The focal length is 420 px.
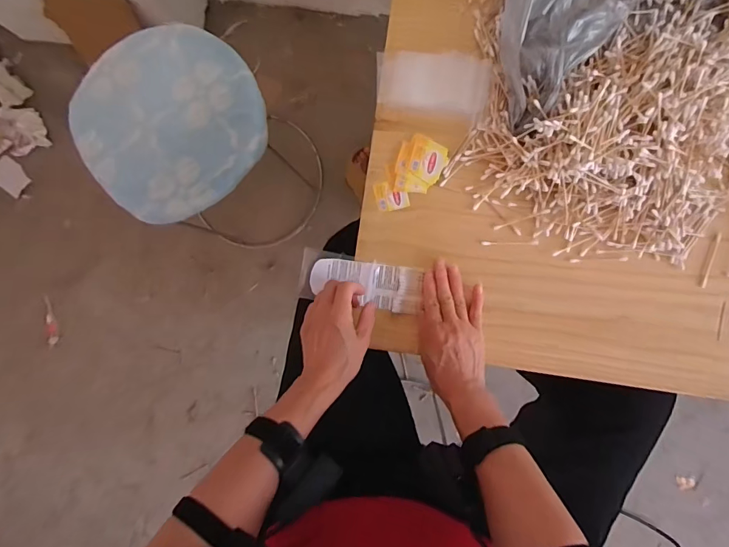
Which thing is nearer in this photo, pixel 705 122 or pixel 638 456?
pixel 705 122

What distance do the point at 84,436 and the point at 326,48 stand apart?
1170mm

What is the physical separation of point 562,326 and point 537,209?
149 millimetres

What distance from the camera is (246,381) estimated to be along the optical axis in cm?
110.7

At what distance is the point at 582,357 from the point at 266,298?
2.518 ft

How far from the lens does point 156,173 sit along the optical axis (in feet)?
2.187

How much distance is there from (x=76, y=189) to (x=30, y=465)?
0.724 meters

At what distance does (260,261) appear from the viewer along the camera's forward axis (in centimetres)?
107.1

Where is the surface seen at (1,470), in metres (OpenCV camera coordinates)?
(-0.935, 0.507, 1.134)

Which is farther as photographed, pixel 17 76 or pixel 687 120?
pixel 17 76

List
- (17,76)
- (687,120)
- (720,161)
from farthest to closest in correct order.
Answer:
1. (17,76)
2. (720,161)
3. (687,120)

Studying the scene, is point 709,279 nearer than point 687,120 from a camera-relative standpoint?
No

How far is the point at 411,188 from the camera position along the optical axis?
1.812 feet

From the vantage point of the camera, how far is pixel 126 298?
1.100m

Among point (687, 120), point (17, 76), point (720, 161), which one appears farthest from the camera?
point (17, 76)

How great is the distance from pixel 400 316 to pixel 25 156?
113.3 cm

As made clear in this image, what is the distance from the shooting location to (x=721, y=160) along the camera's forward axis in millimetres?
509

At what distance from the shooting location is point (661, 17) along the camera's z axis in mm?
485

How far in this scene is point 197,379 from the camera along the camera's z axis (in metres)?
1.101

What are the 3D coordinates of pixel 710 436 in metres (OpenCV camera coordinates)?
(0.765, 0.360, 0.928)

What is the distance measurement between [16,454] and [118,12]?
1.107 metres

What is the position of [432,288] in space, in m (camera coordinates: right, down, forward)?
(0.087, 0.019, 0.533)

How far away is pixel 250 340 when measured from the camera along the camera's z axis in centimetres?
109.6
